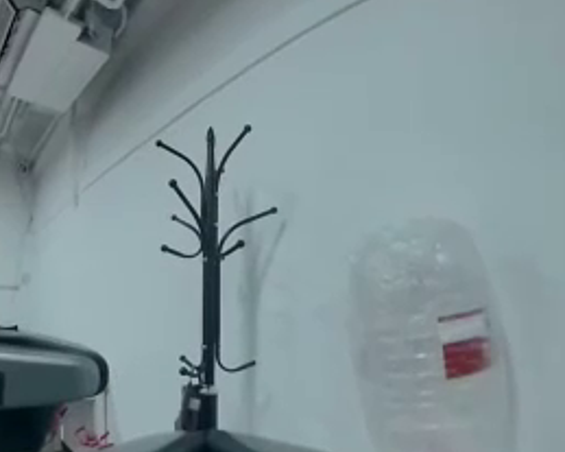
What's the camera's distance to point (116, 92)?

86.2 in

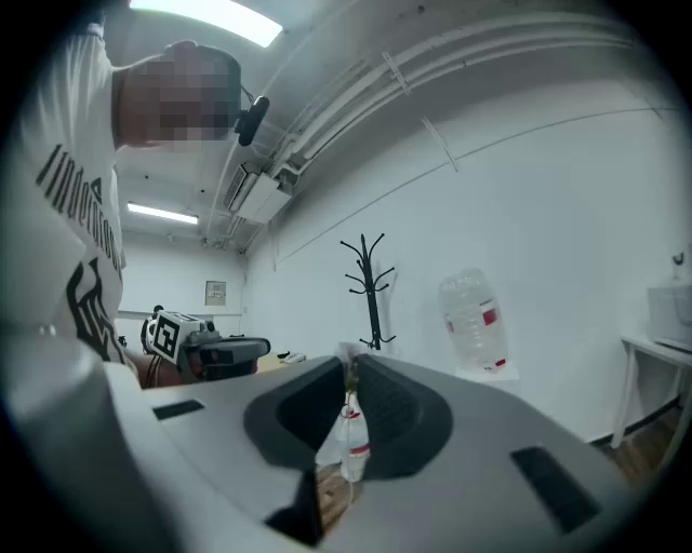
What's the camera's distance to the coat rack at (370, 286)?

40.9 in

